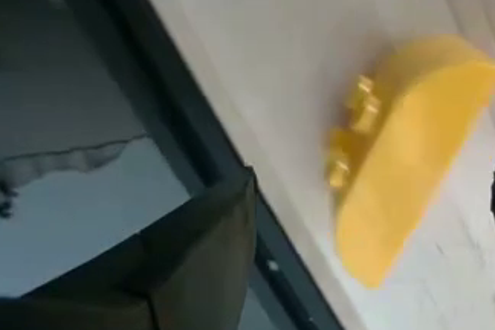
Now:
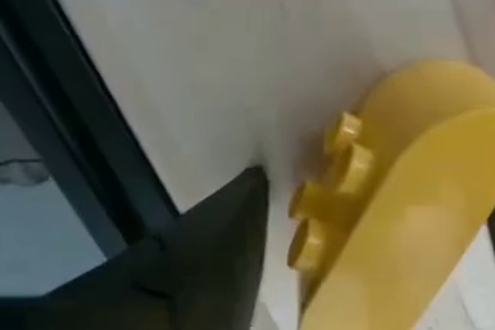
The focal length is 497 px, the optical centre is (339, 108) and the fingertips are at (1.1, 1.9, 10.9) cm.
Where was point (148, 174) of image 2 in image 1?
[218, 129]
